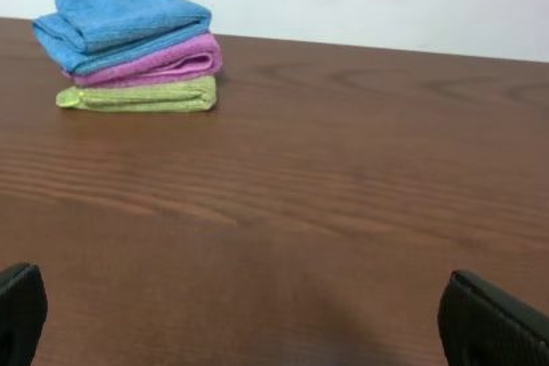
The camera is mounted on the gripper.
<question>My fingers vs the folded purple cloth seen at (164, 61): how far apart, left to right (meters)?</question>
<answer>Left: 0.08 m</answer>
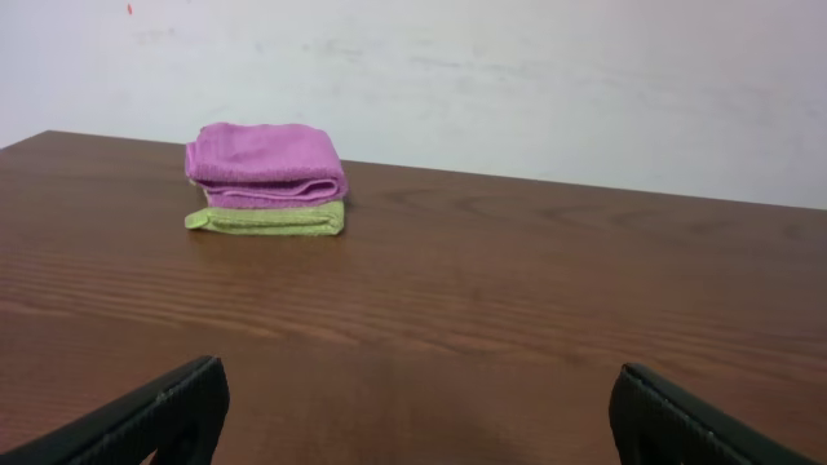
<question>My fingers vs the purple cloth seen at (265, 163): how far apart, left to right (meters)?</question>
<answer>Left: 0.16 m</answer>
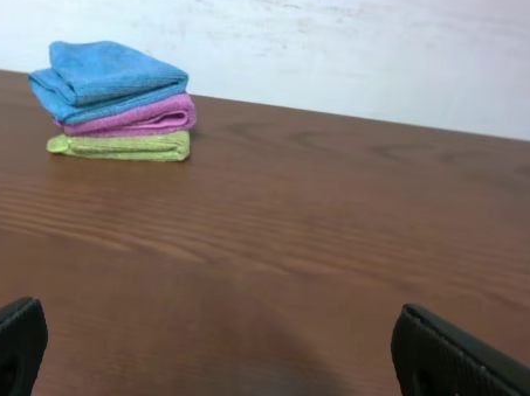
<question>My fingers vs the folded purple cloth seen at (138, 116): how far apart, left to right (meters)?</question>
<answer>Left: 0.09 m</answer>
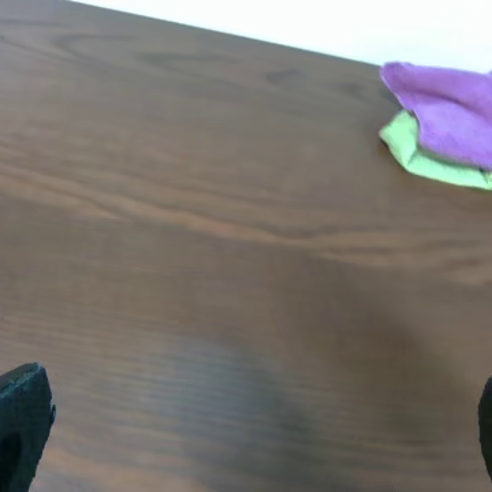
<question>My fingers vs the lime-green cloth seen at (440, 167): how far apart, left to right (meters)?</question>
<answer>Right: 0.17 m</answer>
